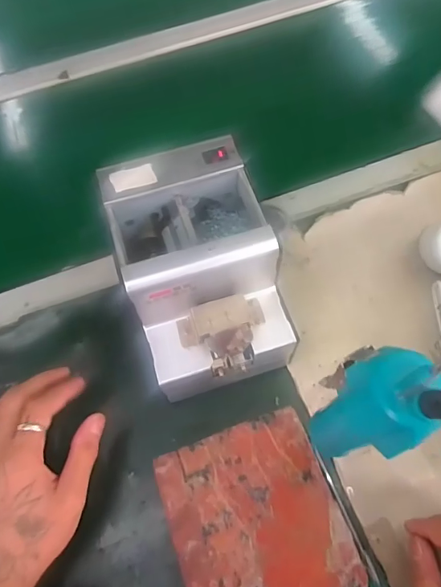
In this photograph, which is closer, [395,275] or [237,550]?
[237,550]

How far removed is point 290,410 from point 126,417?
162 mm

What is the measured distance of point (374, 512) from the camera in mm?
400

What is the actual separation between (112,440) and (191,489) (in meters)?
0.108

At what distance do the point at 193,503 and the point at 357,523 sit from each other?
142 mm

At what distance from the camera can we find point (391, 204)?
52.7 centimetres

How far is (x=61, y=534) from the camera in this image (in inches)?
14.01

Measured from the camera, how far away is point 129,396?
0.458m

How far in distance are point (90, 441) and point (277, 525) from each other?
0.164 meters

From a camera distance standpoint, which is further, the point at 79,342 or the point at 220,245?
the point at 79,342

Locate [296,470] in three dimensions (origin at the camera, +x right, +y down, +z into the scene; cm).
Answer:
(6.2, 14.6, 38.0)

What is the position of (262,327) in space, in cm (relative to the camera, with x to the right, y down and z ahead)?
(3.6, 2.9, 39.4)

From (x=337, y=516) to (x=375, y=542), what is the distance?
0.055 metres

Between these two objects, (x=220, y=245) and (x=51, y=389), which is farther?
(x=51, y=389)

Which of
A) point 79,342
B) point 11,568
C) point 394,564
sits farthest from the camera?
point 79,342

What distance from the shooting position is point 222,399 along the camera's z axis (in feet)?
1.458

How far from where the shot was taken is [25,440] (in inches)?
13.95

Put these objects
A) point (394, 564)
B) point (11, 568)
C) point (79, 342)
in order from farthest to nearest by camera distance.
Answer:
1. point (79, 342)
2. point (394, 564)
3. point (11, 568)

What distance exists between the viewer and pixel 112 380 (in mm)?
466

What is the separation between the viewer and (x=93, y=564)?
0.391 meters

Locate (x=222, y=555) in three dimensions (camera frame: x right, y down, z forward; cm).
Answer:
(0.2, 20.2, 35.9)

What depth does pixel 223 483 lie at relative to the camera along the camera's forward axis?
380 millimetres

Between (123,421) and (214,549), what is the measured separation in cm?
14.8
